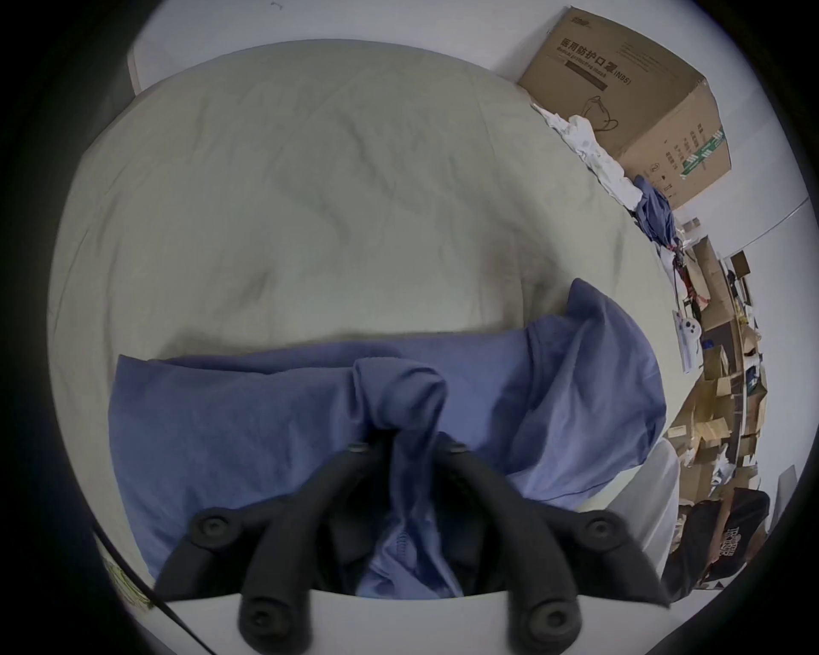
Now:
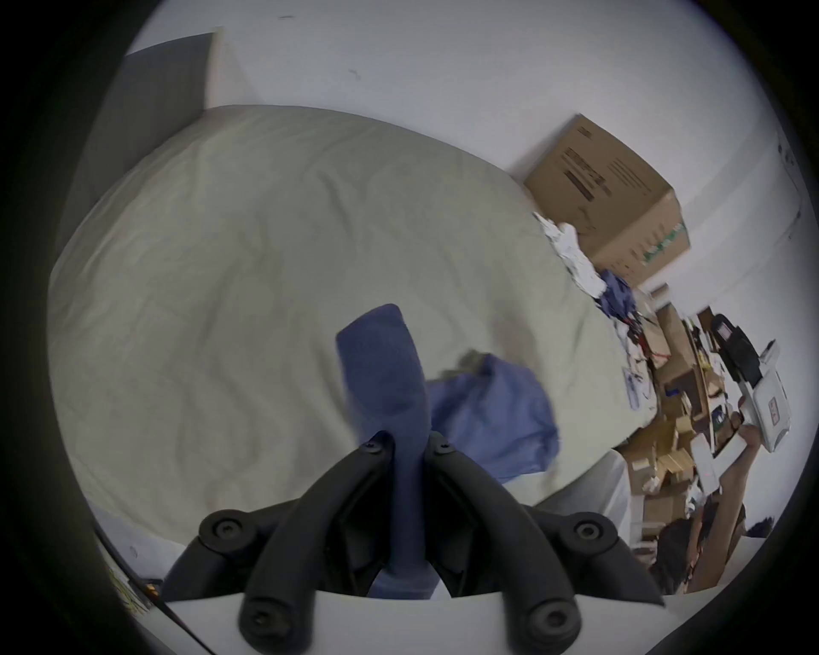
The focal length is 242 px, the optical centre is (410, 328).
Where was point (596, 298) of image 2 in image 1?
[632, 211]
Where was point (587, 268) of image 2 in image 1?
[614, 169]
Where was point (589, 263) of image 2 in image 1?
[616, 164]
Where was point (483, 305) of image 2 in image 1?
[418, 189]
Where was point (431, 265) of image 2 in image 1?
[313, 143]
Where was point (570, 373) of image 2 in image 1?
hidden
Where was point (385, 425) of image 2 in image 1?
on the gripper
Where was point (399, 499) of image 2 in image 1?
on the gripper
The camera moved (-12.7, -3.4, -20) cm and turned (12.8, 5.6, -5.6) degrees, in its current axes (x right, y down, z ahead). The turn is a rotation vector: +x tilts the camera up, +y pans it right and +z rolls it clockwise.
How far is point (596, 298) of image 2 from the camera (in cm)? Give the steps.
In image 1: (632, 211)
Lens distortion: too large to triangulate
Depth ~ 67.4 cm
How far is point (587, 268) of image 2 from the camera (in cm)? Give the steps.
In image 1: (614, 169)
Lens distortion: too large to triangulate
Depth ~ 65.6 cm
